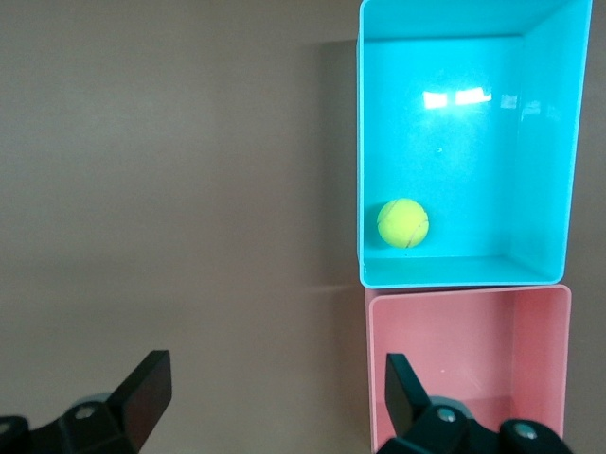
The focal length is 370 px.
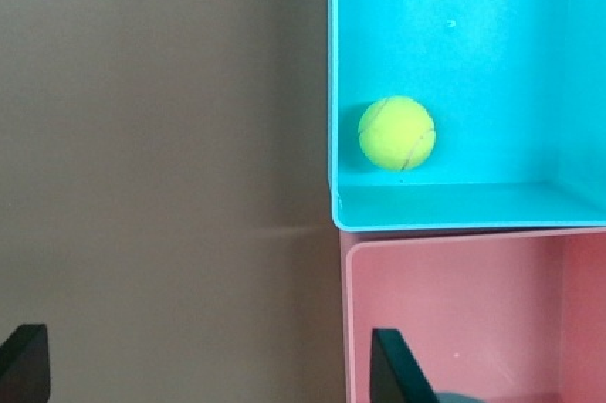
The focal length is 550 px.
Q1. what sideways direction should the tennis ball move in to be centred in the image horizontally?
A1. left

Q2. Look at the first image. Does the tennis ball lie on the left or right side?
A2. right

